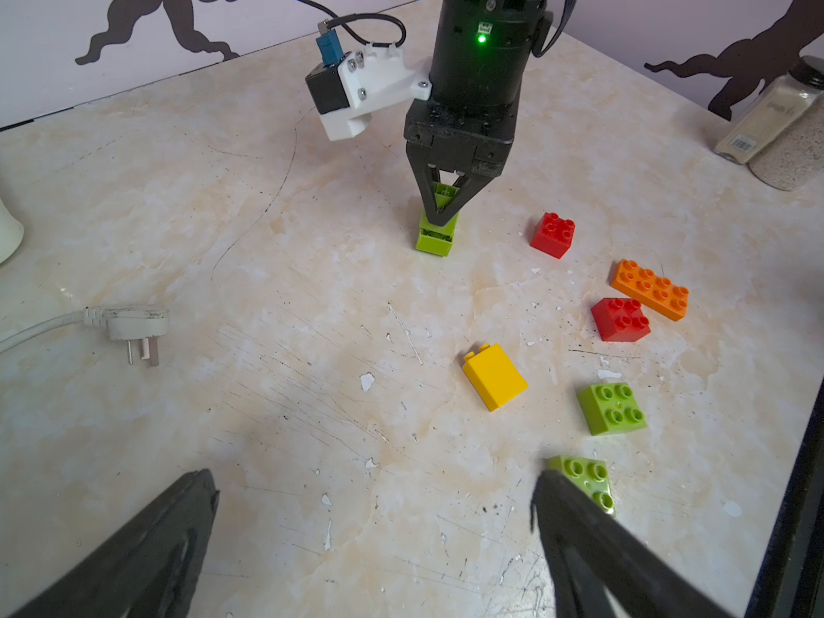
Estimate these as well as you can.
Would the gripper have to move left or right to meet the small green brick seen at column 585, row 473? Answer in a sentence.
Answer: For alignment with the small green brick seen at column 585, row 473, the direction of travel is right.
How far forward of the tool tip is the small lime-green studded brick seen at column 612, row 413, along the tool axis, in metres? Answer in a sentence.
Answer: Moving straight along its axis, the tool tip reaches the level of the small lime-green studded brick seen at column 612, row 413 after 0.125 metres.
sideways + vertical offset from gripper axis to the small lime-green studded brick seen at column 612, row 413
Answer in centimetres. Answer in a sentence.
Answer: The in-plane displacement from the gripper axis to the small lime-green studded brick seen at column 612, row 413 amounts to 17.8 centimetres right and 9.6 centimetres down.
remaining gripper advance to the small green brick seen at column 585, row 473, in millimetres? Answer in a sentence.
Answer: The gripper's remaining advance to be level with the small green brick seen at column 585, row 473 is 94 millimetres.
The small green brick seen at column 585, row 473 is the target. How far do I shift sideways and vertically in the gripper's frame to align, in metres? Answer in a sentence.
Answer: To line the gripper up with the small green brick seen at column 585, row 473 in its own frame, it should move 0.147 metres right and 0.116 metres down.
